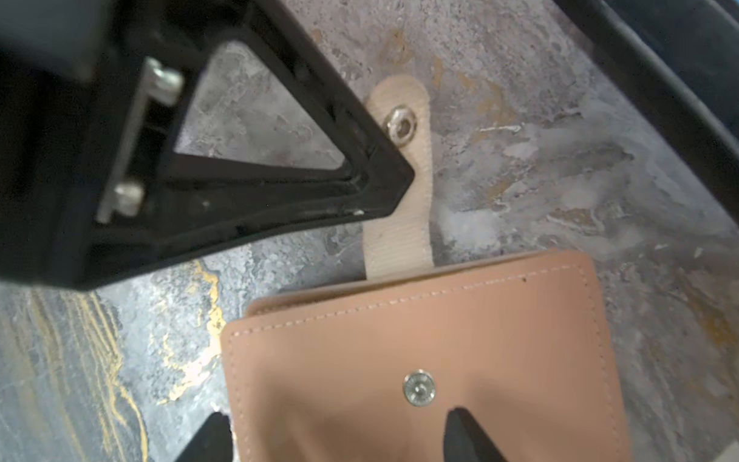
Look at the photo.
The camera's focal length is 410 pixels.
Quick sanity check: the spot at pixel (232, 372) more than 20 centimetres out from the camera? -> no
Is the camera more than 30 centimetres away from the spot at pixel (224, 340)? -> no
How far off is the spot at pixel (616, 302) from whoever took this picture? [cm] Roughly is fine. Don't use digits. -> fifteen centimetres
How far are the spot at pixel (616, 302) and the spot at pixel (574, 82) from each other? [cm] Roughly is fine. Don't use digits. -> eight centimetres
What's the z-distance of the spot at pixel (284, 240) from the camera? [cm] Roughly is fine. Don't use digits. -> fifteen centimetres
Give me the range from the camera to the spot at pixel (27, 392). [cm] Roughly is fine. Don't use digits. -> fourteen centimetres
